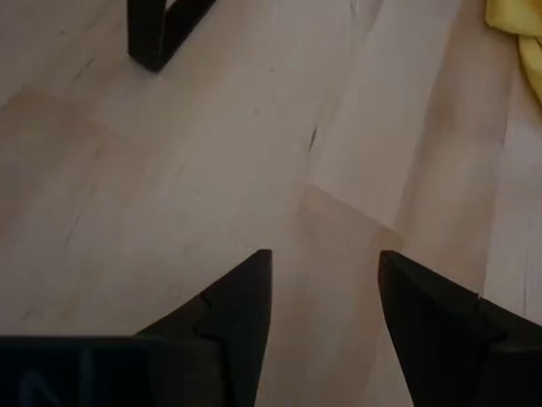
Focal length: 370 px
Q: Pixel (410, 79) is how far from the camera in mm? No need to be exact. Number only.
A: 169
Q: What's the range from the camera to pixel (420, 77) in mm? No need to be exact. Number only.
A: 172
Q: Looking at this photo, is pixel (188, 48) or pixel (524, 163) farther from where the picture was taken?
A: pixel (524, 163)
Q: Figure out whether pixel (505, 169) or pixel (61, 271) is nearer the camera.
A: pixel (61, 271)
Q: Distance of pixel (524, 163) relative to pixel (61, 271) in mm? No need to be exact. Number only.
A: 204
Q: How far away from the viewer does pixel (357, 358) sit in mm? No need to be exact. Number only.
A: 117
